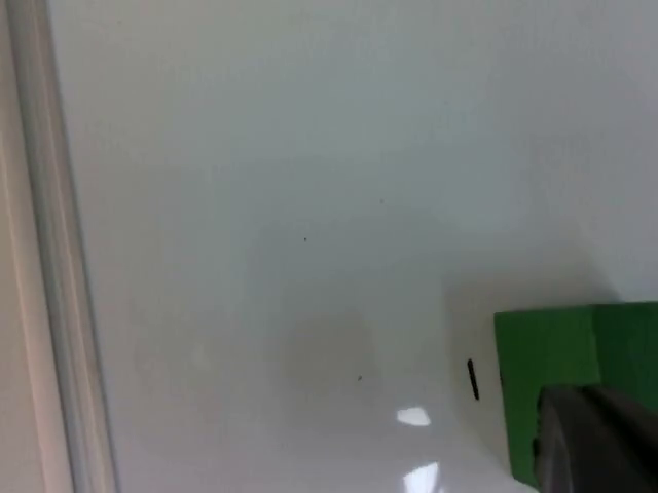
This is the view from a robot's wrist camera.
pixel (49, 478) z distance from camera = 16.6cm
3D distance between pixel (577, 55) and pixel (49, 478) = 21.3cm
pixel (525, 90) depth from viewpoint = 21.7cm
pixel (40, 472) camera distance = 16.5cm
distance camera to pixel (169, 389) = 17.5cm
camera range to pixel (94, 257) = 17.7cm
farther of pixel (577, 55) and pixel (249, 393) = pixel (577, 55)
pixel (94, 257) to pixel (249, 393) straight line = 5.8cm
